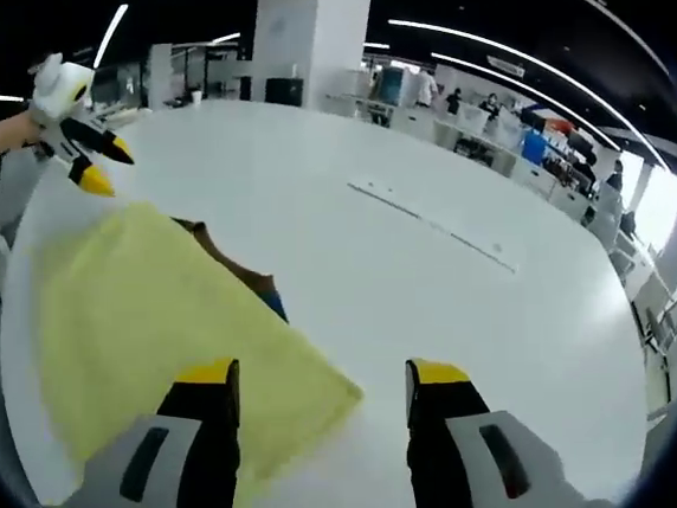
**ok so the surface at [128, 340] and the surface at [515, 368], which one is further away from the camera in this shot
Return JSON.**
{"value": "surface at [515, 368]"}

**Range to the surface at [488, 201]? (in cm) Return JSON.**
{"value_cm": 47}

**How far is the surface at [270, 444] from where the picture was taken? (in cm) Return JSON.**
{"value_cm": 11}

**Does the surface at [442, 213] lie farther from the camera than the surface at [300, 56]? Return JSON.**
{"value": false}

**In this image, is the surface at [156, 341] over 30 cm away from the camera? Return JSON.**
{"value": false}

